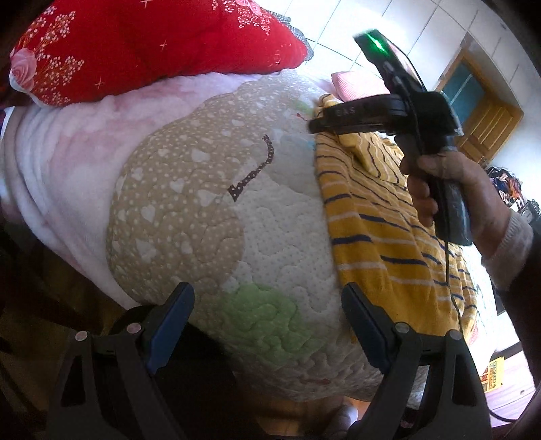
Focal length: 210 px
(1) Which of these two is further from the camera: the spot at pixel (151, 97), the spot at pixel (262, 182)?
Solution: spot at pixel (151, 97)
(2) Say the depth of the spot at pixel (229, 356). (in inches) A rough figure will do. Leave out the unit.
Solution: 7
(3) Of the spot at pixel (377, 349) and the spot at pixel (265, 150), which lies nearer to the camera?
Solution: spot at pixel (377, 349)
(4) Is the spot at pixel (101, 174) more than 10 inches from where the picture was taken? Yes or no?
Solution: no
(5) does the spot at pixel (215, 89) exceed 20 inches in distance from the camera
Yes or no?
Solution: no
